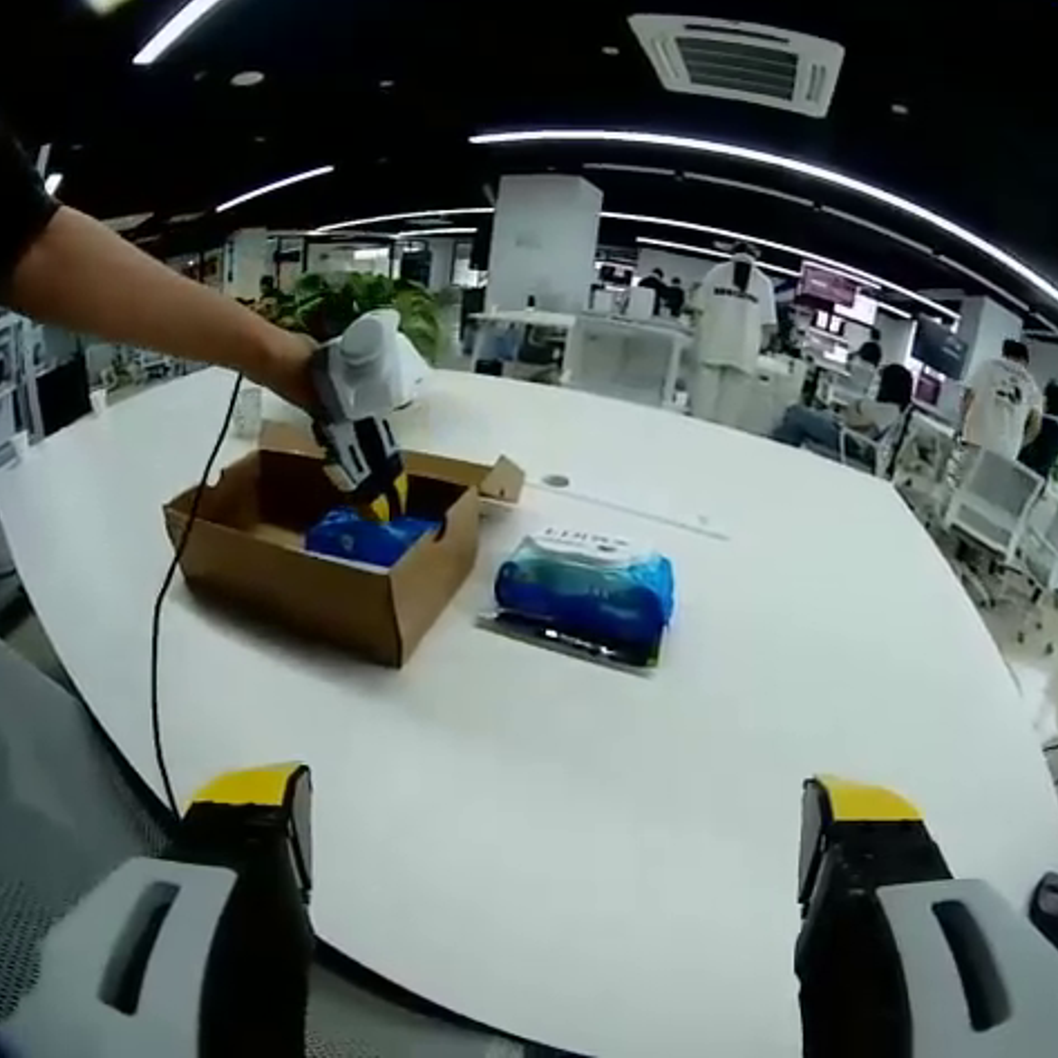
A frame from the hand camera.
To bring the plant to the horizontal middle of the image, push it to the right.
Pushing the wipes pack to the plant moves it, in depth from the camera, farther
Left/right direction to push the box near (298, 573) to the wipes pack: right.
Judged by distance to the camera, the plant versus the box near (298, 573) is farther.
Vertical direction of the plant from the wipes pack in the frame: up
